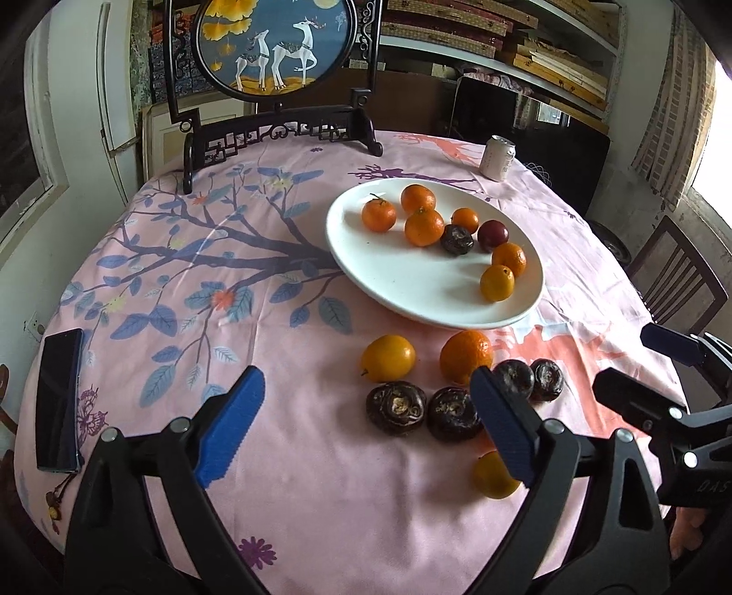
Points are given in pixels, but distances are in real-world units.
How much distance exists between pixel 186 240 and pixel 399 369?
0.303 meters

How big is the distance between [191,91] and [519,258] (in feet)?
4.948

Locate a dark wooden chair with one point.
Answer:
(681, 279)

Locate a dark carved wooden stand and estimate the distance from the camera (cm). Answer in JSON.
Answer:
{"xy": [279, 130], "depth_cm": 47.2}

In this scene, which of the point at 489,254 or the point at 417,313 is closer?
the point at 417,313

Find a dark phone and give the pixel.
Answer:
(60, 401)

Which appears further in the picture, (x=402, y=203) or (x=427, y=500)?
(x=402, y=203)

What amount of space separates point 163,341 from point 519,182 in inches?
27.15

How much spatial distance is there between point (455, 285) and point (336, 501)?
0.753 ft

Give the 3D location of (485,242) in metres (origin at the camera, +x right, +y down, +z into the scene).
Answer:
(0.144, -0.058, 0.314)

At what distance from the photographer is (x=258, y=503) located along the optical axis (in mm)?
136

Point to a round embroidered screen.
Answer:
[274,44]

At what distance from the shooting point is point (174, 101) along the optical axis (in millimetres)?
315

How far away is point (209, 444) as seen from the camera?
0.211 ft

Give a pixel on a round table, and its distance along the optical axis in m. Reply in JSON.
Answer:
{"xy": [320, 526], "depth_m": 0.132}

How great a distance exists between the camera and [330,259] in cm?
29.6

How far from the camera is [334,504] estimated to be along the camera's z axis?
14.4 centimetres

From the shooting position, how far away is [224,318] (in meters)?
0.234

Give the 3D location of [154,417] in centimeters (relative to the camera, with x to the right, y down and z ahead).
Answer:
(-16.8, 10.1, 16.0)

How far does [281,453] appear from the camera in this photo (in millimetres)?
165

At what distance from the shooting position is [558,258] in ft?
1.153

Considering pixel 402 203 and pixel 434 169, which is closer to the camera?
pixel 402 203
